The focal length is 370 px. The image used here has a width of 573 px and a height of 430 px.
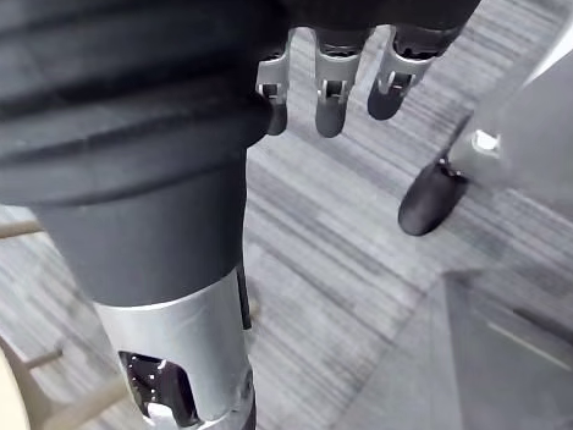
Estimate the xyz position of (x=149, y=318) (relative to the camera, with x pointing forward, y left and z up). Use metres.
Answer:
(0.062, 0.023, -0.018)

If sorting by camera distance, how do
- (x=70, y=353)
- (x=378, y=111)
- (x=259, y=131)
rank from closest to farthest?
1. (x=259, y=131)
2. (x=378, y=111)
3. (x=70, y=353)

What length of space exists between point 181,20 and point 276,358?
69.1 cm

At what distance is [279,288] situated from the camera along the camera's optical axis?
657mm

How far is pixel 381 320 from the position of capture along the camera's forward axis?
1.996ft

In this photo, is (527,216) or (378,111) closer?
(378,111)

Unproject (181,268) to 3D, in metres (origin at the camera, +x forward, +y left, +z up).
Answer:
(0.060, 0.017, -0.009)

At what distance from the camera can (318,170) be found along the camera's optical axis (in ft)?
2.009

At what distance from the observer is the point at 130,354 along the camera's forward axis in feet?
0.222

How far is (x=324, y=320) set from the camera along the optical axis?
63.8cm

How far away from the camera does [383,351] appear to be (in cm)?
61.1

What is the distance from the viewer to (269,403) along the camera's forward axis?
27.22 inches

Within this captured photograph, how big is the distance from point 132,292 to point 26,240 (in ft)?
3.208

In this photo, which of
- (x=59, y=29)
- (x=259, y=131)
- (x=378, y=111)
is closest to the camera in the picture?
(x=59, y=29)

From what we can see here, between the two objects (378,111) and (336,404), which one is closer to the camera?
(378,111)

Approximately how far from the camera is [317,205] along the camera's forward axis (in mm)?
620

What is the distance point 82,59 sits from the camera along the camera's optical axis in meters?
0.042

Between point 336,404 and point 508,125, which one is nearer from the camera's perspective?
point 508,125

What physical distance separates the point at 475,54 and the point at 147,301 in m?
0.601

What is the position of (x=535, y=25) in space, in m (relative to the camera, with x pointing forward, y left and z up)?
(0.510, -0.334, 0.256)

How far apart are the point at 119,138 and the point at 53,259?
931 mm

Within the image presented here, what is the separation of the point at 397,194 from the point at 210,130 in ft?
1.835

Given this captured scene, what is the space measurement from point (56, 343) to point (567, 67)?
3.339 feet
